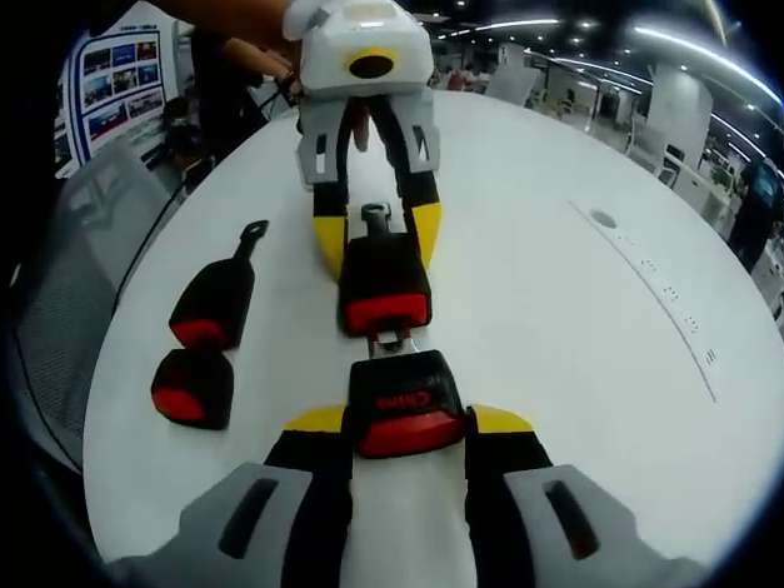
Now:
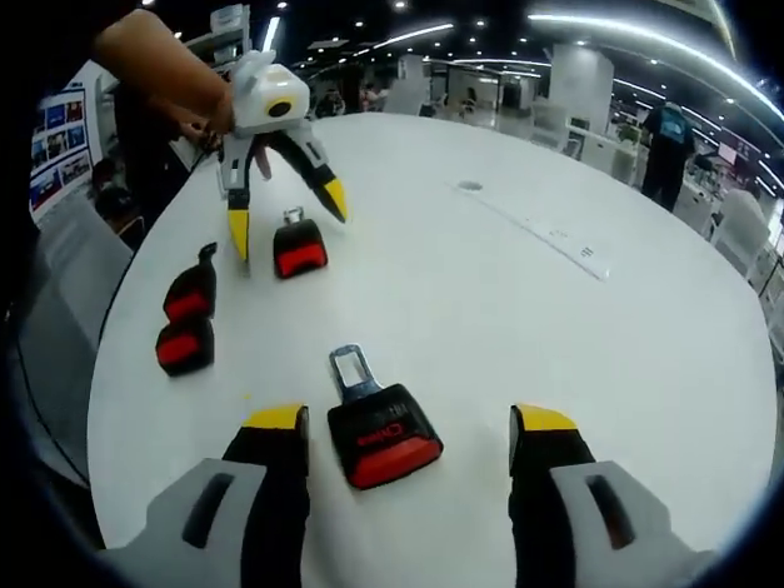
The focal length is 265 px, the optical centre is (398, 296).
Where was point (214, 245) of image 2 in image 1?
[263, 225]
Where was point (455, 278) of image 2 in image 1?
[597, 376]
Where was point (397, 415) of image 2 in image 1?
moved
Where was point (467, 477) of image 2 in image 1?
out of view
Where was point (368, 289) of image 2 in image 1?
[482, 374]
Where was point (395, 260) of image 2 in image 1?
[524, 325]
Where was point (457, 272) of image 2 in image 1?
[599, 364]
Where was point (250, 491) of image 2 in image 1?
on the gripper
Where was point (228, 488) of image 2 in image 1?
on the gripper
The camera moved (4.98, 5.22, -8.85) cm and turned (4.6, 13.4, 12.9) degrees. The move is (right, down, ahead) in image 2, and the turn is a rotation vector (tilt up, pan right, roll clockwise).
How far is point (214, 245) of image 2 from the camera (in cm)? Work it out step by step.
Same point in image 1: (263, 225)
Lens distortion: too large to triangulate
Depth ≈ 30.1 cm
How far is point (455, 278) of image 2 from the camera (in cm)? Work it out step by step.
Same point in image 1: (597, 376)
Lens distortion: too large to triangulate
Depth ≈ 23.8 cm
